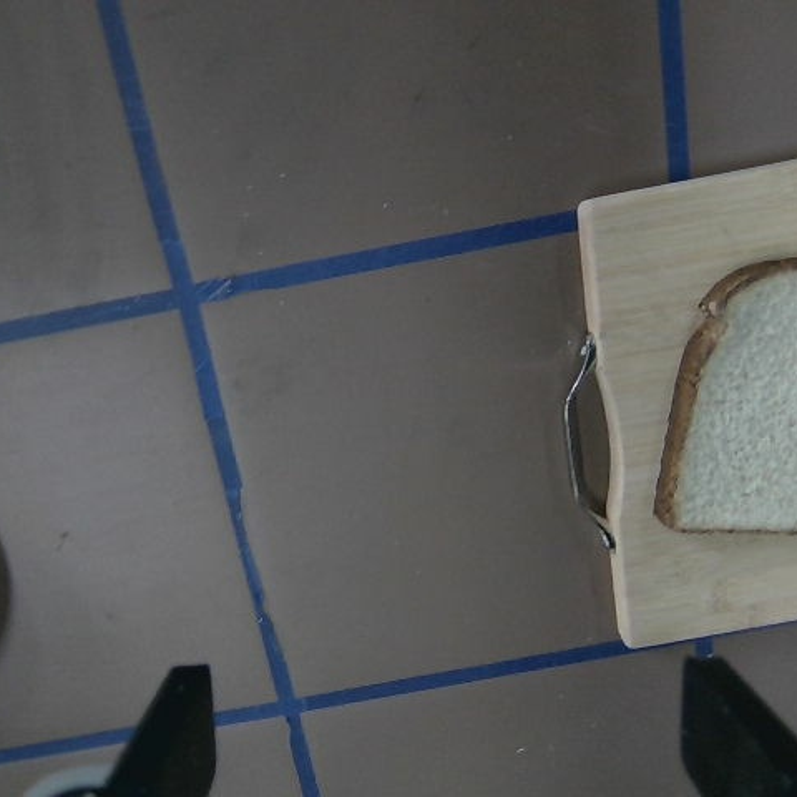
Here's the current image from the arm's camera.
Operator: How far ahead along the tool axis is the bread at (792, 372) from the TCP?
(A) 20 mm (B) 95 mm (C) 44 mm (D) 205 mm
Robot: D
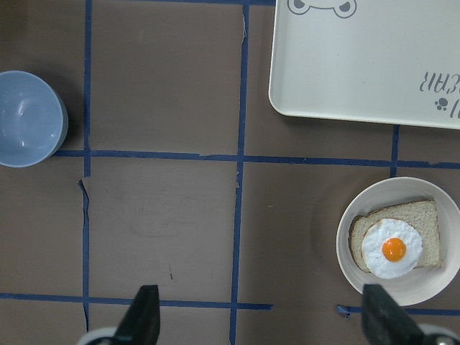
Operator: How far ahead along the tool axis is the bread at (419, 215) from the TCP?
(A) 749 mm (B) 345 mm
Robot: B
